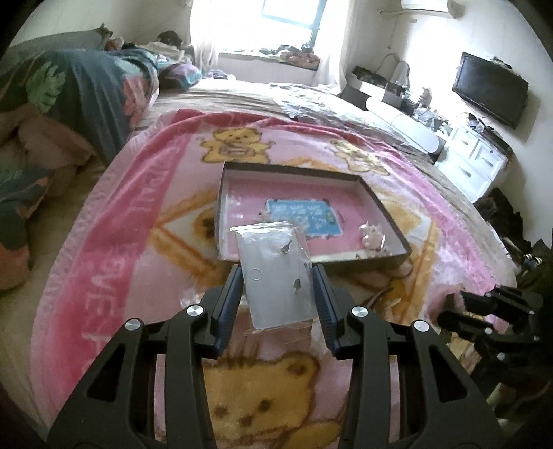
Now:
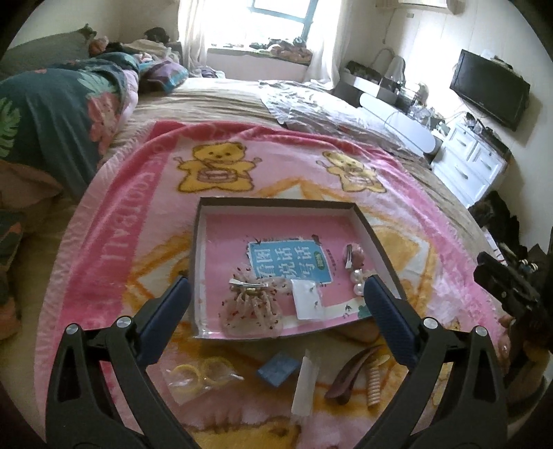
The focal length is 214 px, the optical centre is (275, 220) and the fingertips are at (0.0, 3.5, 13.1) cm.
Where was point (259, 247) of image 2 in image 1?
[276, 203]
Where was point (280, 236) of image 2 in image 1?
[294, 197]
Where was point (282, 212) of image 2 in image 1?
[296, 180]
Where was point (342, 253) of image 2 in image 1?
[351, 214]
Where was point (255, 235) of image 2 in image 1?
[272, 195]
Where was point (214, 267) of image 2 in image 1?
[236, 216]
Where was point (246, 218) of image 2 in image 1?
[264, 182]
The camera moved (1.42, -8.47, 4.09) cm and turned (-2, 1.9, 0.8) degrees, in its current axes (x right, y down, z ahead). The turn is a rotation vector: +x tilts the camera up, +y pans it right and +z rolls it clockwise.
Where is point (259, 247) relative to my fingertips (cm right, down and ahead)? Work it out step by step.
Same point in image 1: (276, 203)
Lens distortion: small
Without the rotation = (276, 203) rotated by (2, -1.9, -0.8) degrees = (269, 195)
Shift in y = 195 - 247 = -52 px
Pixels from centre = 195 - 220 = -25 px
Depth = (focal length * move down - pixels from centre * move ahead) / shift = (214 * (-8.47) - (-25) * 4.09) / (-52) = (-1812.58 - (-102.25)) / (-52) = -1710.33 / (-52) = 32.9 cm
Right of the camera = (x - centre x) * depth / focal length = (259 - 275) * 32.9 / 214 = -2.5 cm
Down from the camera = (y - centre y) * depth / focal length = (247 - 220) * 32.9 / 214 = 4.2 cm
From the fingertips = (right, down, depth) - fingertips = (-2.5, 4.2, 32.9) - (0.0, 3.5, 13.1) = (-2.5, 0.7, 19.8) cm
Between the fingers? no
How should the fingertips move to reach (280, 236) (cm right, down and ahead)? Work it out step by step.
Same point in image 1: (294, 197)
Lens distortion: small
Without the rotation = (294, 197) rotated by (2, -1.9, -0.8) degrees = (287, 189)
Shift in y = 189 - 236 = -47 px
Pixels from centre = 189 - 220 = -31 px
Depth = (focal length * move down - pixels from centre * move ahead) / shift = (214 * (-8.47) - (-31) * 4.09) / (-47) = (-1812.58 - (-126.79)) / (-47) = -1685.79 / (-47) = 35.9 cm
Right of the camera ≈ 0.7 cm
Down from the camera ≈ 2.8 cm
From the fingertips = (right, down, depth) - fingertips = (0.7, 2.8, 35.9) - (0.0, 3.5, 13.1) = (0.7, -0.7, 22.8) cm
Between the fingers? no
